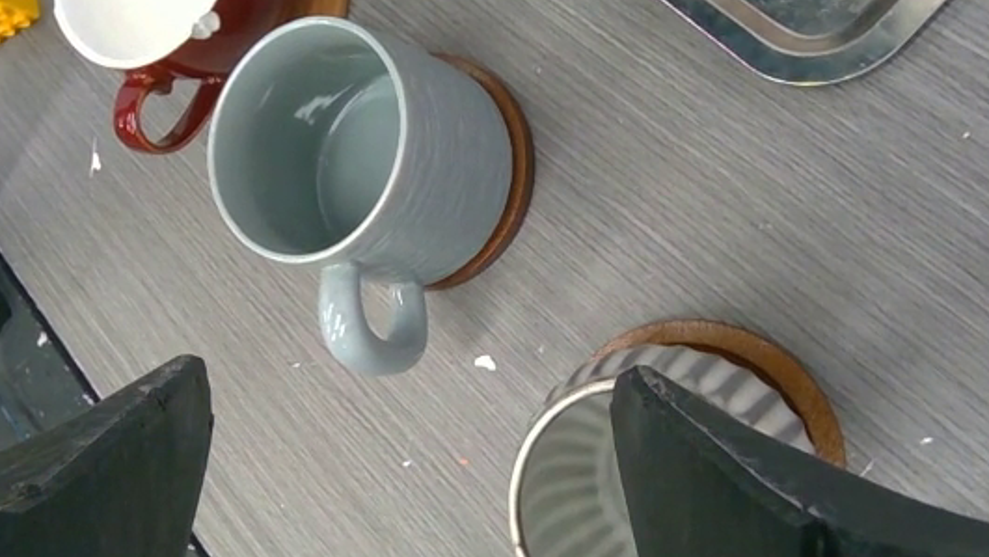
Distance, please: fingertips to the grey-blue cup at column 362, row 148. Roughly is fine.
252 millimeters
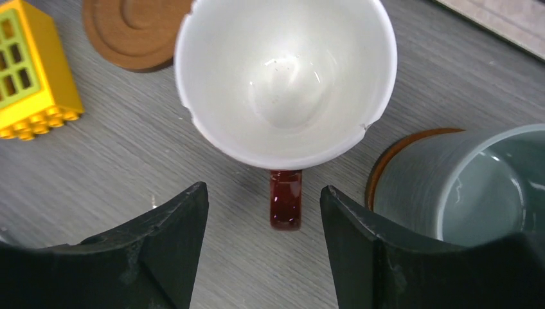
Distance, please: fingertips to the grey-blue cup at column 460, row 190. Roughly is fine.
156 millimeters
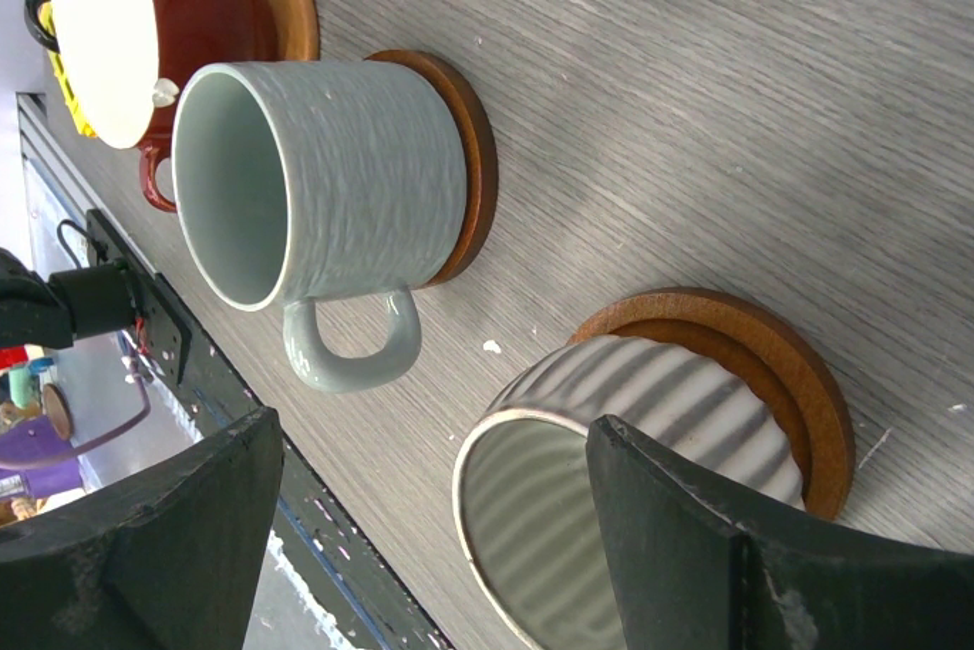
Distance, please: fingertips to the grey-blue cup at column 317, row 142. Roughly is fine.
113 millimeters
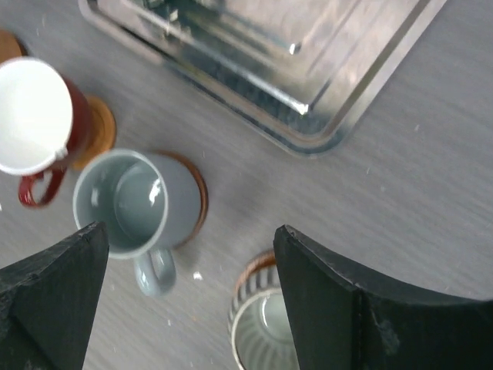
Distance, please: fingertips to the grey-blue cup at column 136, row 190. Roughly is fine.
239 millimeters
